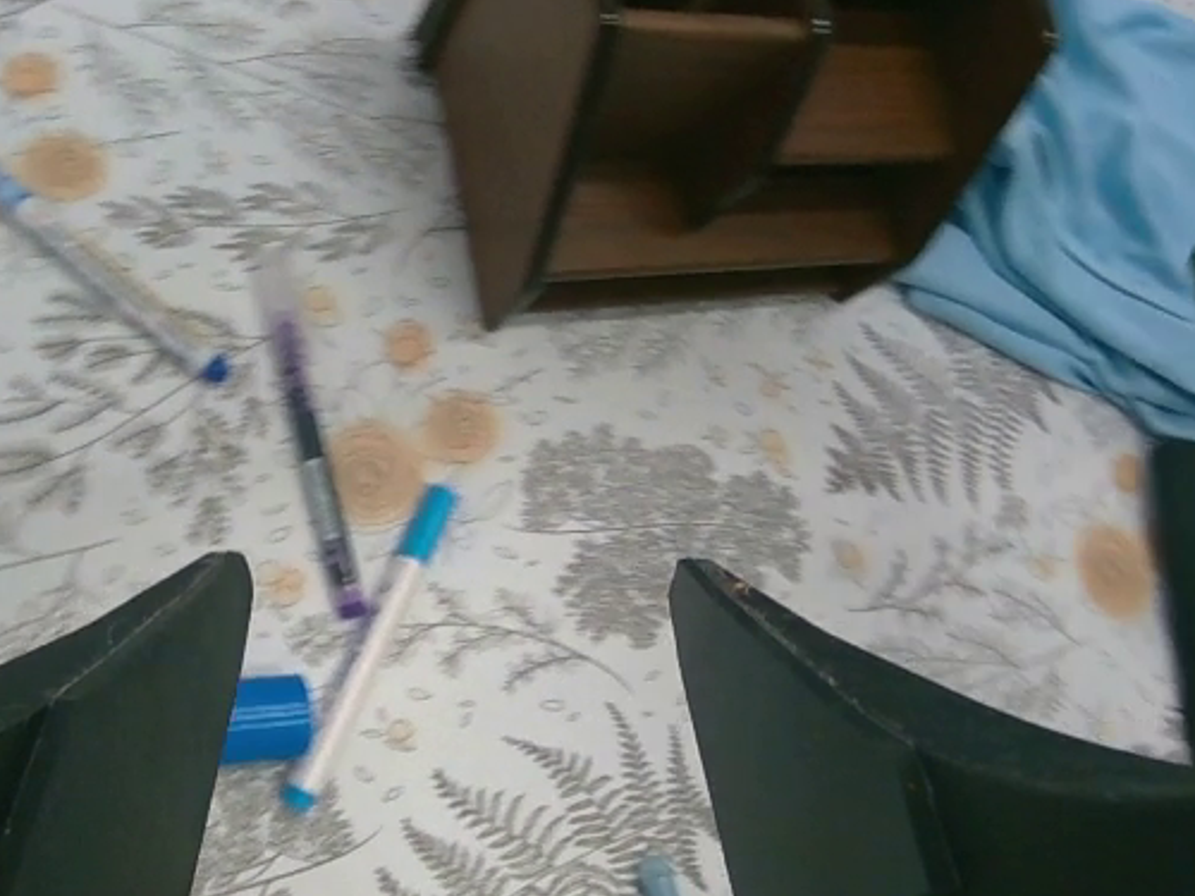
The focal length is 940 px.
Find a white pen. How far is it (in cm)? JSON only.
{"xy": [302, 789], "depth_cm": 30.5}
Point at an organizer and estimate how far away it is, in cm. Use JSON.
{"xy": [732, 84], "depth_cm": 31.5}
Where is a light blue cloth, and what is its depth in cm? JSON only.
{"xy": [1119, 166], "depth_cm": 46.8}
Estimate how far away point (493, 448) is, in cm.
36.8
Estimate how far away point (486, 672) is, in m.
0.34
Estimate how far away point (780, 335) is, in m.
0.42
